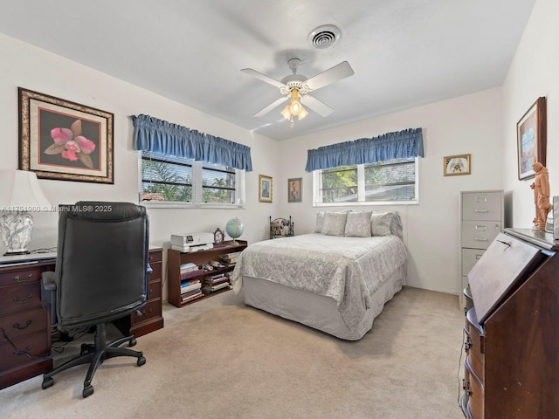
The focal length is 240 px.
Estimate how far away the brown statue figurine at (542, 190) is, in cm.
124.3
